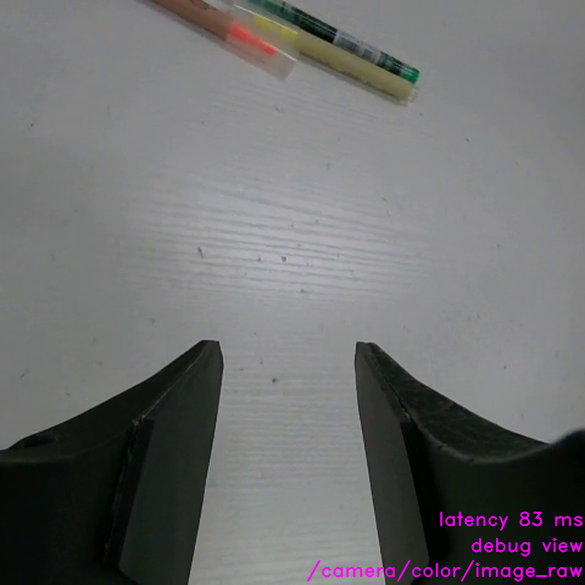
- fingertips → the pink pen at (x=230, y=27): 190 mm
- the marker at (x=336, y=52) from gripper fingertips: 201 mm
